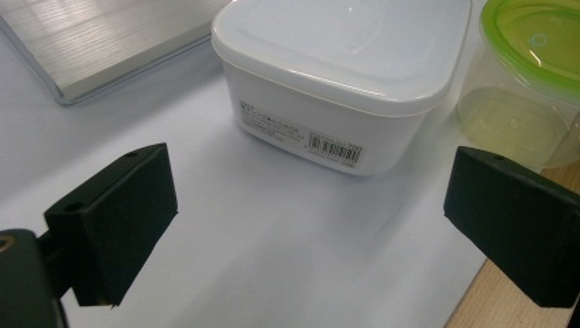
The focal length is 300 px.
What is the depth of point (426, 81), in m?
0.12
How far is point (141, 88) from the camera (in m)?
0.21
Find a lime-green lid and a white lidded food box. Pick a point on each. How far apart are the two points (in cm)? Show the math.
Lime-green lid: at (527, 47), depth ≈ 14.7 cm
White lidded food box: at (342, 62), depth ≈ 12.6 cm
Offset in the image plane ≈ 9.7 cm
Depth offset = 14.7 - 12.6 = 2.1 cm
Straight-line distance = √(offset in the image plane² + depth offset²) = √(9.7² + 2.1²) = 9.9 cm
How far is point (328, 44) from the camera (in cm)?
13.4
